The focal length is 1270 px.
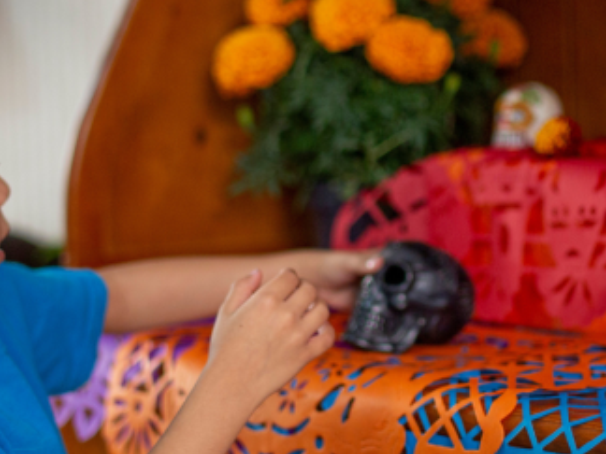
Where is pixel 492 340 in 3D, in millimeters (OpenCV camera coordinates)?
(160, 96, 1103)

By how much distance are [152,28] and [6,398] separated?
48 cm

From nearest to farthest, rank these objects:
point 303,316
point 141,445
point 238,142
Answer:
point 303,316 < point 141,445 < point 238,142

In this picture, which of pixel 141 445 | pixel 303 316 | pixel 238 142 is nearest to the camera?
pixel 303 316

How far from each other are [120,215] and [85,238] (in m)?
0.05

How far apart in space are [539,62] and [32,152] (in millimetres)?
1013

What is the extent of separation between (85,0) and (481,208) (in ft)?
3.22

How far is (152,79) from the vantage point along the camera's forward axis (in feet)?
4.30

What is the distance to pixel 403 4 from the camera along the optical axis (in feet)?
4.32

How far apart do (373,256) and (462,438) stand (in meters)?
0.29

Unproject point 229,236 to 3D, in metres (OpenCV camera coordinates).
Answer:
(-0.08, 0.01, 1.38)

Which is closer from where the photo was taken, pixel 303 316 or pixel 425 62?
pixel 303 316

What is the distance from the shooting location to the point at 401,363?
101 centimetres

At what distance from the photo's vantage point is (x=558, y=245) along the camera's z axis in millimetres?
1145

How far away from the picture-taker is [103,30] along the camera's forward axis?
6.31 ft

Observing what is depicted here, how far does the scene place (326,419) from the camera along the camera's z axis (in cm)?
97

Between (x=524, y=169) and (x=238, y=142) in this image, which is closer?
(x=524, y=169)

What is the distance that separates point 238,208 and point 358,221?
170mm

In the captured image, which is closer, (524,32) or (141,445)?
(141,445)

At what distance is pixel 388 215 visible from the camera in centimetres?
127

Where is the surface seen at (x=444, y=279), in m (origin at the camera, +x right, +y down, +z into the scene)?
(0.12, 0.04, 1.07)

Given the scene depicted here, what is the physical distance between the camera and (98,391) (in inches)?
47.6

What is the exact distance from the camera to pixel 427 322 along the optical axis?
107cm
